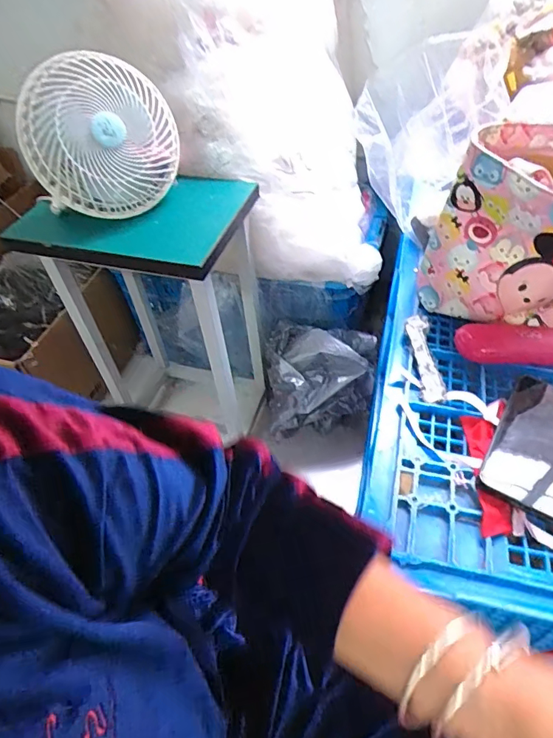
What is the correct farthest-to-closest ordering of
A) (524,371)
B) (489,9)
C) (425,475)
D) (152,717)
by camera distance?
(489,9) > (524,371) > (425,475) > (152,717)

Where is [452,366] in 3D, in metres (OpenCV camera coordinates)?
(0.211, -0.003, 0.562)

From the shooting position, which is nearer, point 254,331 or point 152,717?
point 152,717

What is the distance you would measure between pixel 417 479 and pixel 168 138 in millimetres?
588

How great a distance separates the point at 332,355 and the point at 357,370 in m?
0.06

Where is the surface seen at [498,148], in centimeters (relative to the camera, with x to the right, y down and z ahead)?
(25.7, -25.6, 54.2)

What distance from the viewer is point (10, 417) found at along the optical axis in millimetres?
210

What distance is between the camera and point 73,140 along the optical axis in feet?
2.12

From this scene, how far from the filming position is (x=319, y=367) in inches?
38.34

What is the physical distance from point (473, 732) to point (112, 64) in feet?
2.52

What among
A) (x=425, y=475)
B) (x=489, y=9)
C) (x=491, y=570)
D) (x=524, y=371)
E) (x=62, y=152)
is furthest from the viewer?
(x=489, y=9)

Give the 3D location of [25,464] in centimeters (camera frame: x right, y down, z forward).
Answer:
(-11.4, 4.3, 21.3)

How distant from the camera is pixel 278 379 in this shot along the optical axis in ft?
3.26

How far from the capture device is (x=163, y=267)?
2.134 feet

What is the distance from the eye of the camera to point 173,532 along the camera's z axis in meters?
0.29

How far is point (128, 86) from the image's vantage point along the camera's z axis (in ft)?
2.09

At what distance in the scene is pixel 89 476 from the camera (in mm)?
241

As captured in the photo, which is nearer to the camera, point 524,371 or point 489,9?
point 524,371

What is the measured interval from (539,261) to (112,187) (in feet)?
1.91

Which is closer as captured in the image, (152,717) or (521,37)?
(152,717)

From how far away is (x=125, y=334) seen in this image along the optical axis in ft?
4.28

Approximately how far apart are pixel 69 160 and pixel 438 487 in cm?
63.4

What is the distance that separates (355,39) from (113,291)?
780 mm
